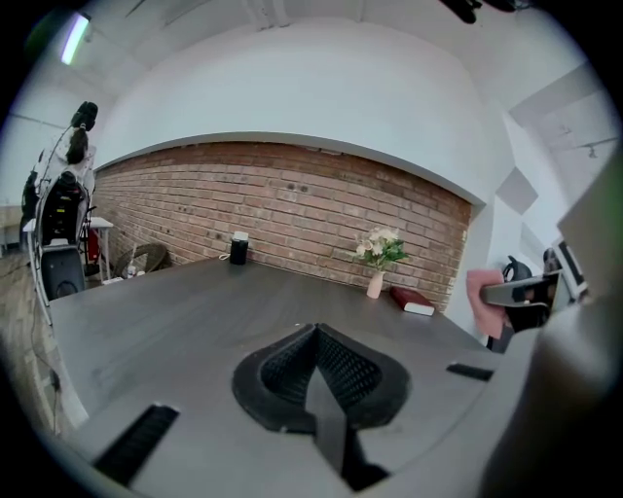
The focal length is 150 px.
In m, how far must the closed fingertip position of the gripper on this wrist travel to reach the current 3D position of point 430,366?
0.38

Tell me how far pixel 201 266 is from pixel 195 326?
37.8 centimetres

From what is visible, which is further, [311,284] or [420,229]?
[420,229]

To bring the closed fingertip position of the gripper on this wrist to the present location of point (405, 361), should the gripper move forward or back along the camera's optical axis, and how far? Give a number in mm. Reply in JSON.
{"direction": "forward", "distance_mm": 149}

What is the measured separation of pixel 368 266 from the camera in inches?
29.81

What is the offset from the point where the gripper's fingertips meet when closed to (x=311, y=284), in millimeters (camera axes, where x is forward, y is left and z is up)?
(549, 16, -105)

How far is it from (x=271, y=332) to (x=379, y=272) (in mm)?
525

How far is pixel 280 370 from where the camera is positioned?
0.202 ft

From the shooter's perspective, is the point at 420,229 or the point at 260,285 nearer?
the point at 260,285

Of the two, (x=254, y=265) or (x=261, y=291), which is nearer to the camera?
(x=261, y=291)

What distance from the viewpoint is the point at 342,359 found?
6.9 centimetres

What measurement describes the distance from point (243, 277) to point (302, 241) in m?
0.35

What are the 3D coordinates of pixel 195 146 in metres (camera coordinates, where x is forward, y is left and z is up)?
(0.743, 0.850, 0.745)

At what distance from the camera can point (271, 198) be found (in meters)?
0.76

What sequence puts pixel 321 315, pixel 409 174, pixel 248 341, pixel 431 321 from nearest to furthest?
pixel 248 341 → pixel 321 315 → pixel 431 321 → pixel 409 174

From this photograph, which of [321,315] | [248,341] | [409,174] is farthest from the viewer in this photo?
[409,174]

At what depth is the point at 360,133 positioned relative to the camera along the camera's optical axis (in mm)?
556

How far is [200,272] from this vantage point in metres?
0.46

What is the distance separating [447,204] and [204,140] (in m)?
1.55

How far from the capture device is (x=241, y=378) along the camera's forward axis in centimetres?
4.4

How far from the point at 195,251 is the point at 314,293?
0.84 meters

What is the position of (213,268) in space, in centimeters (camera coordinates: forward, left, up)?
(53.7, 41.6, -7.9)

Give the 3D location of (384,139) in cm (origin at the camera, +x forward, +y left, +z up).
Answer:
(55.1, -33.4, 52.0)

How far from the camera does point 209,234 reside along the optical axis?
0.80 metres

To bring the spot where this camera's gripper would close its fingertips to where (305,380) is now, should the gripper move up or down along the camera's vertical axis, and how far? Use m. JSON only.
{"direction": "down", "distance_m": 0.035}

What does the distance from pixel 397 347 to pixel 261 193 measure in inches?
34.86

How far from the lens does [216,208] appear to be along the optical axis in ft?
2.56
